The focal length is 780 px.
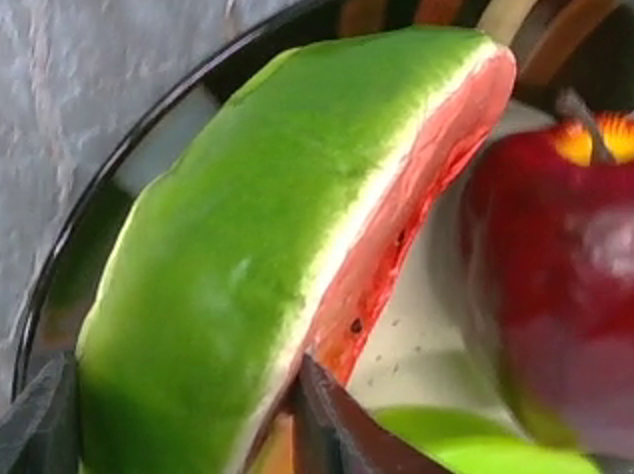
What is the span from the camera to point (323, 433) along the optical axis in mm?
107

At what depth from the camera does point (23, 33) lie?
17.0cm

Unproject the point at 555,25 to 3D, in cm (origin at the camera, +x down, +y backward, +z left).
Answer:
(-5.1, -20.0, -5.6)

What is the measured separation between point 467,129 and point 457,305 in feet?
0.20

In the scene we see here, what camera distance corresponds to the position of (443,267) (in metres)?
0.23

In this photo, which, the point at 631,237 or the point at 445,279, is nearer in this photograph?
the point at 631,237

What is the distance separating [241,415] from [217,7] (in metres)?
0.10

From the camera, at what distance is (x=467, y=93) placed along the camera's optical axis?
163 millimetres

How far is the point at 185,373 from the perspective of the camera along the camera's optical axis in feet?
0.41

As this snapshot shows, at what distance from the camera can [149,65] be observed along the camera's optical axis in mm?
184

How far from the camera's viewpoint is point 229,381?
123 mm

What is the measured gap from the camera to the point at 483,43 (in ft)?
0.55

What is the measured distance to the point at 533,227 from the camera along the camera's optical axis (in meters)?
0.18

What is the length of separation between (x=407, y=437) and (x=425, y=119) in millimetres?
103

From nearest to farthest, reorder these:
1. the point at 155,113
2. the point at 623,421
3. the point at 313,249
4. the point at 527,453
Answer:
the point at 313,249, the point at 155,113, the point at 623,421, the point at 527,453

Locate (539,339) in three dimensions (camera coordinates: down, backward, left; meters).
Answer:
(0.023, -0.182, -0.049)

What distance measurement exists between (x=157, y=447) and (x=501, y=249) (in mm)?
95

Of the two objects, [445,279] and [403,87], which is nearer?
[403,87]

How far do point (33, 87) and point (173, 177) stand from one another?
0.178 ft

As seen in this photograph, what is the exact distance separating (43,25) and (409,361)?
13.9cm

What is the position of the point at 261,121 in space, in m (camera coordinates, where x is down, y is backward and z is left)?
(-0.021, -0.142, 0.010)

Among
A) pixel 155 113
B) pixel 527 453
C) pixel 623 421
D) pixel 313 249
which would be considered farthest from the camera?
pixel 527 453

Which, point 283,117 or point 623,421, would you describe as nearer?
point 283,117
